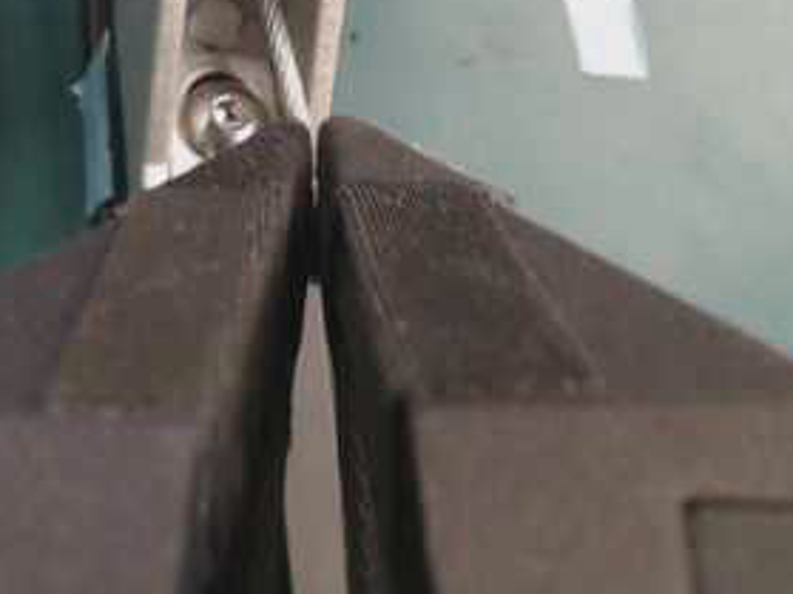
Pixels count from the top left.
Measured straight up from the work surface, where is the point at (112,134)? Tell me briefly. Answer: Its height is 3.1 cm.
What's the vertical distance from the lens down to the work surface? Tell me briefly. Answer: The camera is at 19.5 cm.
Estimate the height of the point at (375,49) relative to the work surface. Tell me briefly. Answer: It's 0.0 cm up.
